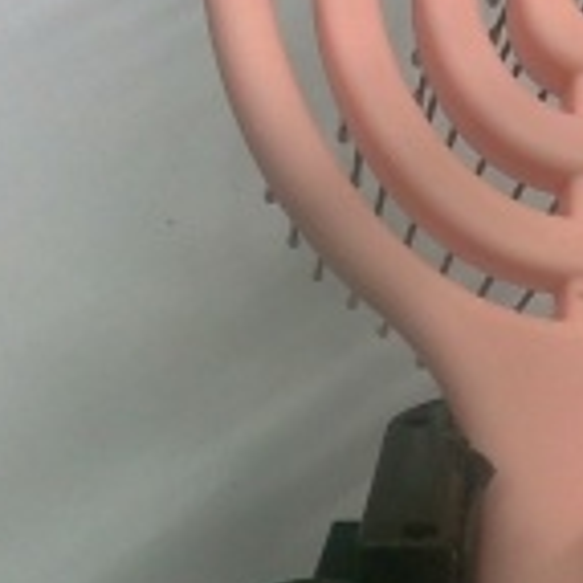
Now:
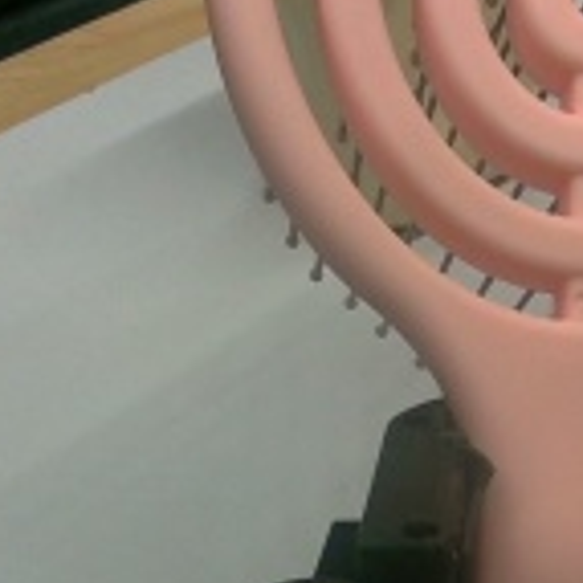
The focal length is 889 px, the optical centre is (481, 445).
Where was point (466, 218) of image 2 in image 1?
moved
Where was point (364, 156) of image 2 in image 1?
moved
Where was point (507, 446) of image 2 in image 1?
moved
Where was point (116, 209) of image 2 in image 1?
out of view
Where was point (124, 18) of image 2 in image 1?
out of view
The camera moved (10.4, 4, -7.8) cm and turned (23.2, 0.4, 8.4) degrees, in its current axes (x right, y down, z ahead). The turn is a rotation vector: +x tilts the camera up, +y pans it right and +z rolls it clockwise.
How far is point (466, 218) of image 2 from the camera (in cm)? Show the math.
Match in image 1: it moved, so can't triangulate
Depth by eye ≈ 7.5 cm
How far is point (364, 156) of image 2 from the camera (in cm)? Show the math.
Match in image 1: it moved, so can't triangulate
Depth by eye ≈ 7.5 cm
